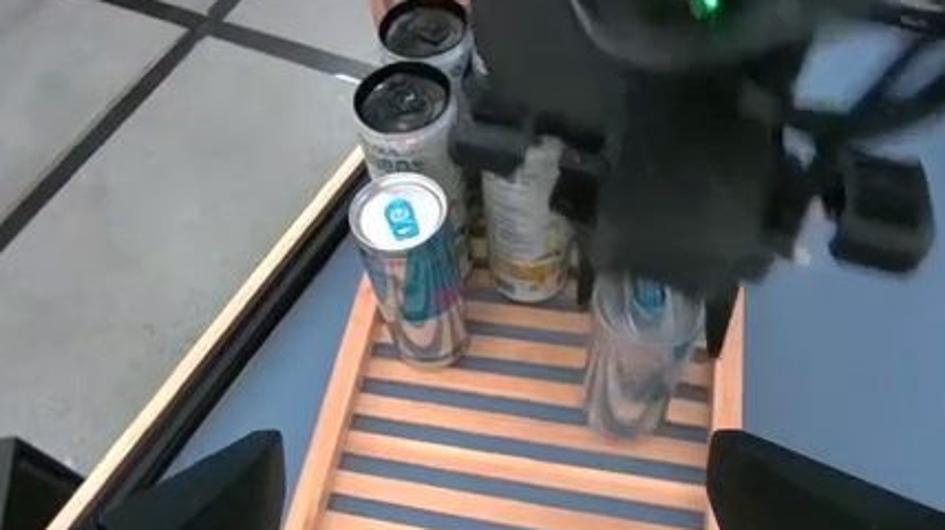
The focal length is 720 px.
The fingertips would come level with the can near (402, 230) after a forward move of 273 mm.
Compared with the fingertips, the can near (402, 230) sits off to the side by 26 mm left.
